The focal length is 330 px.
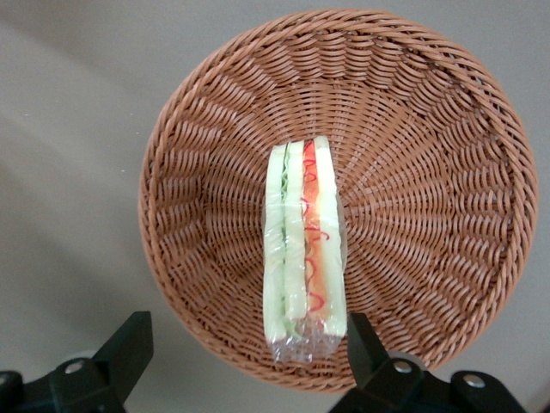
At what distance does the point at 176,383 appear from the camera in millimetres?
352

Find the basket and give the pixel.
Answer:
(430, 172)

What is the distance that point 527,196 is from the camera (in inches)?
9.12

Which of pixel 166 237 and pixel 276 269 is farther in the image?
pixel 166 237

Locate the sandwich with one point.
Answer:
(305,249)

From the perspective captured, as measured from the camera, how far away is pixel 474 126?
23.9 cm

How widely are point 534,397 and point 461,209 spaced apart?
0.202 meters

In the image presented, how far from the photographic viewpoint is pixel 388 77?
25.4cm

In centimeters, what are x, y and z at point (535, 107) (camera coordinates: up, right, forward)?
(8.4, 20.8, 26.7)

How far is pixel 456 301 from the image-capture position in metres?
0.268

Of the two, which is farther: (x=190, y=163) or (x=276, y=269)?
(x=190, y=163)

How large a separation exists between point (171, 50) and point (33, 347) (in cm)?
34.3

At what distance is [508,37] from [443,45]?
8.8cm

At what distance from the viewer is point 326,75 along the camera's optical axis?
26.6 cm

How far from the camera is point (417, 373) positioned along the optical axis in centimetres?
10.1

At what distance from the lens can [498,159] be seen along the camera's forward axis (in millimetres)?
235

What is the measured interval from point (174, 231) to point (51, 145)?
152mm

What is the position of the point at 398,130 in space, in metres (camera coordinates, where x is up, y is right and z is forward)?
(0.065, 0.098, 0.270)

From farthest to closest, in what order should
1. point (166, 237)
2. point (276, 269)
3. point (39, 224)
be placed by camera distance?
point (39, 224)
point (166, 237)
point (276, 269)
